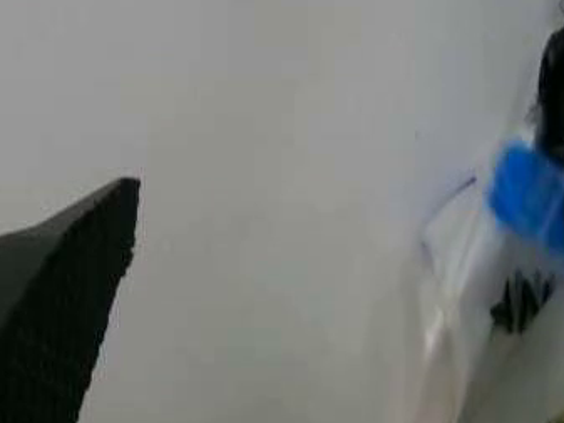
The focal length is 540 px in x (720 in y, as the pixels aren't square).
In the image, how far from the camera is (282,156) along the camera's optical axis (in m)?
0.455

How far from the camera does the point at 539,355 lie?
0.456 meters

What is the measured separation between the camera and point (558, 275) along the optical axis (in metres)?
0.453

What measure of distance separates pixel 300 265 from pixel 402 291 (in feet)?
0.296

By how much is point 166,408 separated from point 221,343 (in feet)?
0.202

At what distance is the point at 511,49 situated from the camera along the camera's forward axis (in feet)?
1.507

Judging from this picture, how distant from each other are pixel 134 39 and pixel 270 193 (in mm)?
144

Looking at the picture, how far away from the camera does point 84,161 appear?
0.446m

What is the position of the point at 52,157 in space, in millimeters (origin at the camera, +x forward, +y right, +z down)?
(445, -184, -32)

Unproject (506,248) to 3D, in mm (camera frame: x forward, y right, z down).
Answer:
(401, 169, 21)

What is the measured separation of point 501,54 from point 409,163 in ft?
0.351

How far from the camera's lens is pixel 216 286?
1.503ft

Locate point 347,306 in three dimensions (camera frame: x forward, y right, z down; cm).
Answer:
(46.5, 5.7, 6.1)

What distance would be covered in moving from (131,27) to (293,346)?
0.783 feet

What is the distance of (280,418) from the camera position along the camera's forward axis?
1.533ft

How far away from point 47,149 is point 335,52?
0.242 m

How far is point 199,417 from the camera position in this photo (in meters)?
0.464

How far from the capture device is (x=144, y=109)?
44.7cm
